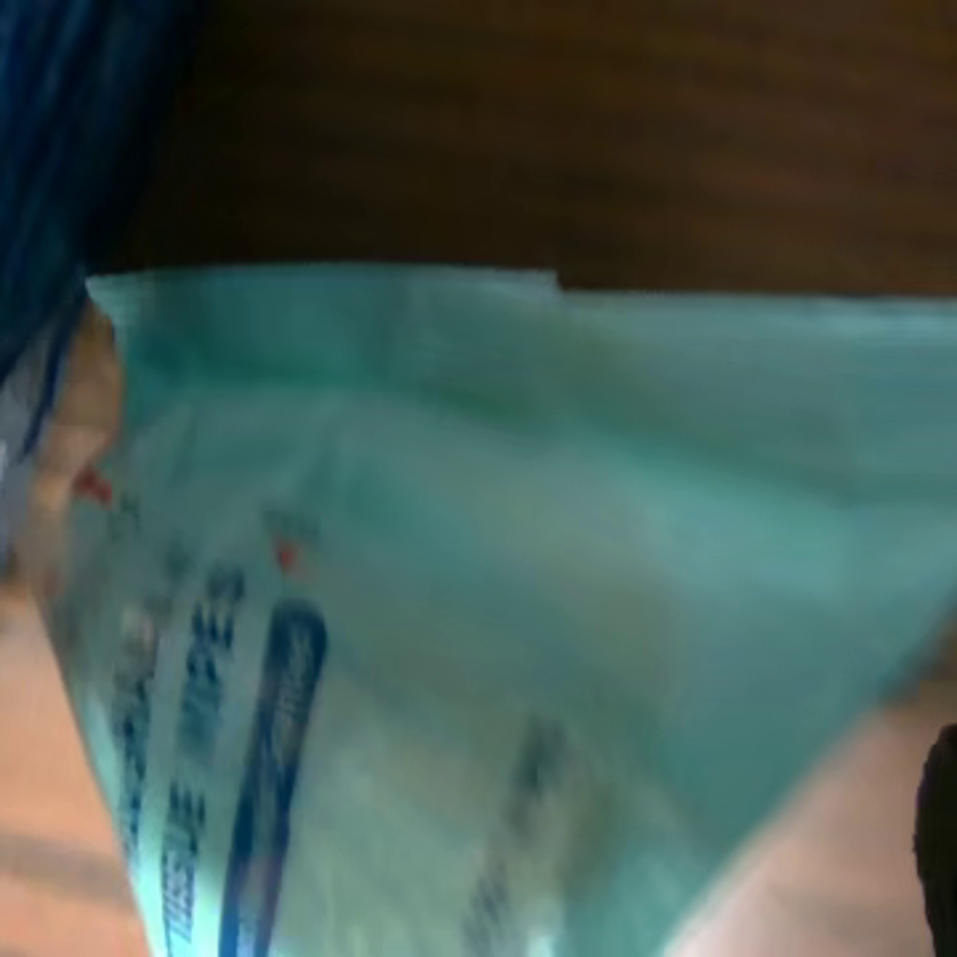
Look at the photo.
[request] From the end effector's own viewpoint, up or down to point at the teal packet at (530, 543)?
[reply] Go up.
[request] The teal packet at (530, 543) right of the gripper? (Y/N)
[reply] Y.
